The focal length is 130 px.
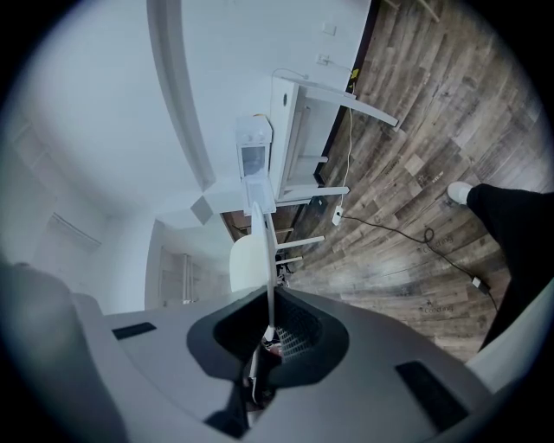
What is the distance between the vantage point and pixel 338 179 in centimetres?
131.4

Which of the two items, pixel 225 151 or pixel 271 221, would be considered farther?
pixel 271 221

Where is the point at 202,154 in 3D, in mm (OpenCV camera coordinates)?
(-714, -652, 1083)

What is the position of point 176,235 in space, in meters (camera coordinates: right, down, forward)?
(-1.807, 0.251, 2.001)

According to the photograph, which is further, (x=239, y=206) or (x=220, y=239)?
(x=220, y=239)

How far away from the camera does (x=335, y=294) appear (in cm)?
158.0

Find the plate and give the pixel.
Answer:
[267, 252]

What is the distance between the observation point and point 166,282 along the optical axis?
224.7cm

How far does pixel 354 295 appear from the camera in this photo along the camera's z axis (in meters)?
1.204

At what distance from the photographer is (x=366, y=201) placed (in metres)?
0.991

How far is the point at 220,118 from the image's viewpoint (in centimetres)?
84.4

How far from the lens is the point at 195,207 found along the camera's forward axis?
129.0cm

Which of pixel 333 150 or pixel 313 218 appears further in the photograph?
pixel 313 218

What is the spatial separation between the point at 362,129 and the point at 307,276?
2530mm

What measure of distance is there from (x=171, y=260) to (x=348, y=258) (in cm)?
354.9

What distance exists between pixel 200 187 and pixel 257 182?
0.671 meters

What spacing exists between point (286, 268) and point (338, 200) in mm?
2838

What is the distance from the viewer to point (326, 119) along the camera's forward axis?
3.380ft
